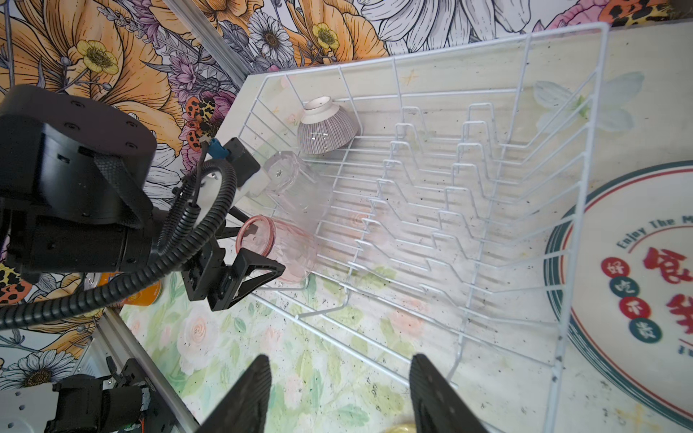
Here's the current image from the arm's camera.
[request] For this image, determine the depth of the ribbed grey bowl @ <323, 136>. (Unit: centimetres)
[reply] 39.3 centimetres
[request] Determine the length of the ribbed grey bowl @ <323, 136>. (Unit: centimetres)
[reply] 10.2 centimetres
